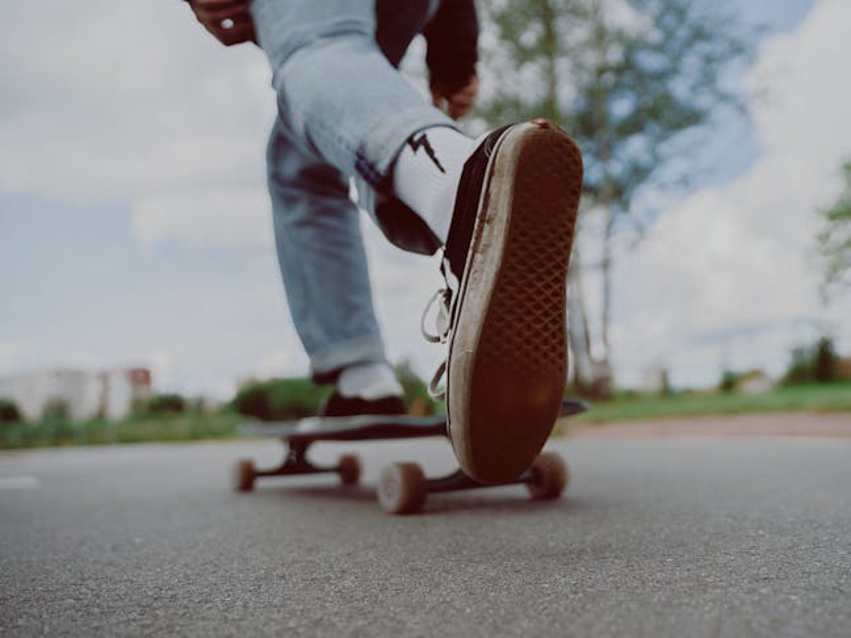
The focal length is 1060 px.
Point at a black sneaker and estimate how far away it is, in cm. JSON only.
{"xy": [508, 296], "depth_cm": 85.8}
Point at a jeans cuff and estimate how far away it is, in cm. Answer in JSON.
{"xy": [393, 142], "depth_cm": 93.9}
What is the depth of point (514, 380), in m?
0.857
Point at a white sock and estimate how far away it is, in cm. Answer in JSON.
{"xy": [432, 175], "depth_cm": 91.8}
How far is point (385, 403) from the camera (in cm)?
135.3
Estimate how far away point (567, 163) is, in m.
0.879
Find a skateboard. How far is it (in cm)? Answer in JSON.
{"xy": [399, 474], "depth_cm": 121.0}
